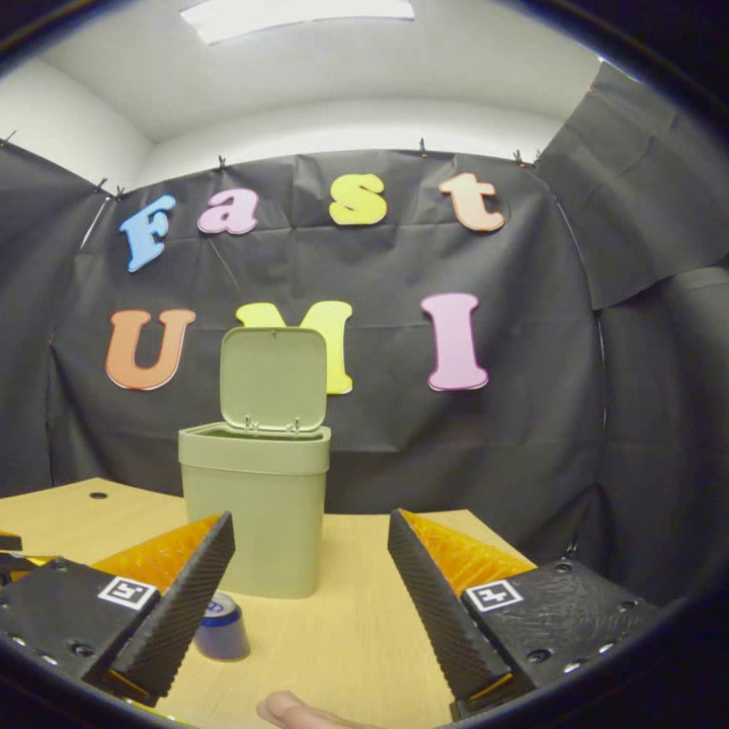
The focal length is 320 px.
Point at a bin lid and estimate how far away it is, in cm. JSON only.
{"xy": [270, 355], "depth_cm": 57.0}
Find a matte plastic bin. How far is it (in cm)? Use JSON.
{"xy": [253, 457], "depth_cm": 38.2}
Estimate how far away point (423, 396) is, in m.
0.819
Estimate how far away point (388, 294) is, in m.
0.904
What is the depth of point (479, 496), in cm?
75.5
